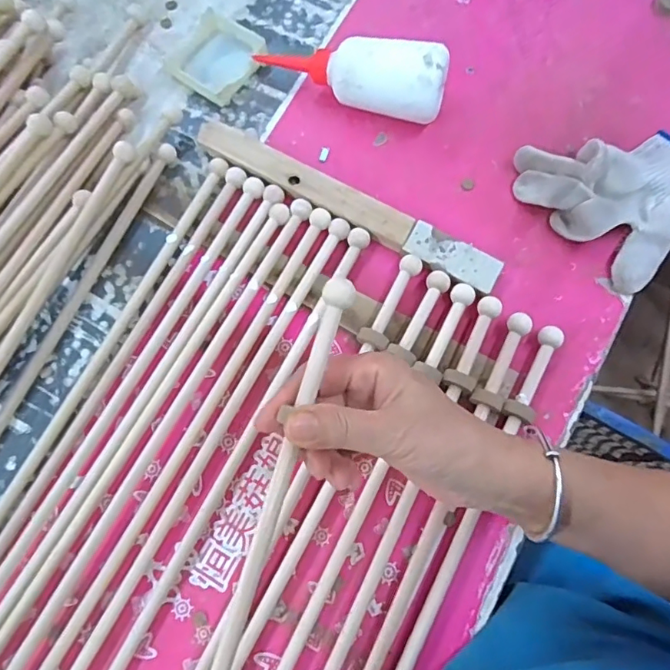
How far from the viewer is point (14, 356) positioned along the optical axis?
1.440 ft

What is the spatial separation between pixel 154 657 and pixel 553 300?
42.0 cm

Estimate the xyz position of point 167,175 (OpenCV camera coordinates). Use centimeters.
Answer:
(-15.5, -14.8, 47.9)

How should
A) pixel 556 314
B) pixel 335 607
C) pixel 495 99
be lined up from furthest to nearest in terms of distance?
pixel 495 99
pixel 556 314
pixel 335 607

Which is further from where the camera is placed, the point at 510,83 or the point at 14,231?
the point at 510,83

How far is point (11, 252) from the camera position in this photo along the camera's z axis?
43.7 centimetres

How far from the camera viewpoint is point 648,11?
1.626 ft

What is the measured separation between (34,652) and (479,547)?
0.340m

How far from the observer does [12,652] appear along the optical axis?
1.253 ft

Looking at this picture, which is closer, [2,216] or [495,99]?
[2,216]

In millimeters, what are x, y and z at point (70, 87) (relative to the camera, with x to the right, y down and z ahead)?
(-239, -223, 465)

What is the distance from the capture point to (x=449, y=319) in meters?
0.422

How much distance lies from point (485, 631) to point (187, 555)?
0.745 ft

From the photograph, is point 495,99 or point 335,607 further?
point 495,99

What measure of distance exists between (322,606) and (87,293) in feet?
1.062

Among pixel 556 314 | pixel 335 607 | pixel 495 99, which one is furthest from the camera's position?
pixel 495 99

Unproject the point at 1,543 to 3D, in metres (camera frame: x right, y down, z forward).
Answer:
(-0.258, 0.161, 0.399)

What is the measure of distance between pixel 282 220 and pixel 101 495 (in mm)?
270

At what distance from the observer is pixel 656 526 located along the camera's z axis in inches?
11.22

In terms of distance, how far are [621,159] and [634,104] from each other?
0.091 meters

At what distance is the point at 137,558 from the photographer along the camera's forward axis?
1.296ft

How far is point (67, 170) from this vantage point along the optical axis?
45.3 cm

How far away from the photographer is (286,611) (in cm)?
38.5
